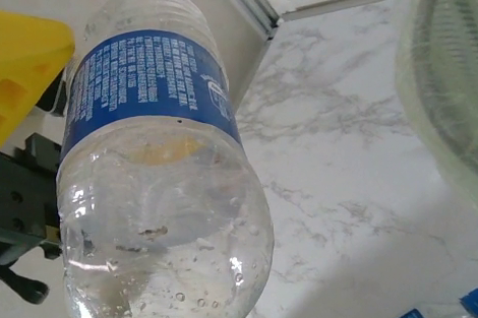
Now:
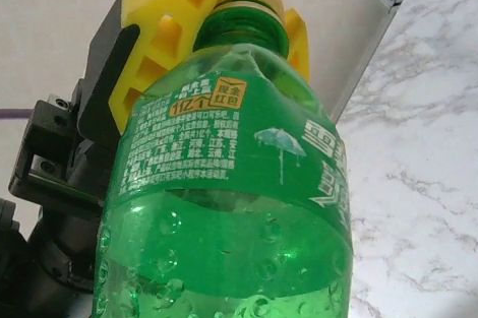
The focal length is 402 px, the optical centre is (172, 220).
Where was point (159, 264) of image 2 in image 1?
moved
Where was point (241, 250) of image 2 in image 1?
moved
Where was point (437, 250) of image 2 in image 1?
[298, 247]
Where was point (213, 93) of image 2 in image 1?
moved
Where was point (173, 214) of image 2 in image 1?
moved
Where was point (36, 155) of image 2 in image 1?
moved
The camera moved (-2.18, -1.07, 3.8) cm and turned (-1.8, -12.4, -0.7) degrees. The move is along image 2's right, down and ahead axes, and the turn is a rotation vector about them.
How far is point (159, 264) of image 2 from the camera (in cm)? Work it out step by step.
Same point in image 1: it moved, so can't triangulate
Depth ~ 6.8 cm
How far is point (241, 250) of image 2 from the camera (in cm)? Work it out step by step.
Same point in image 1: it moved, so can't triangulate
Depth ~ 6.8 cm
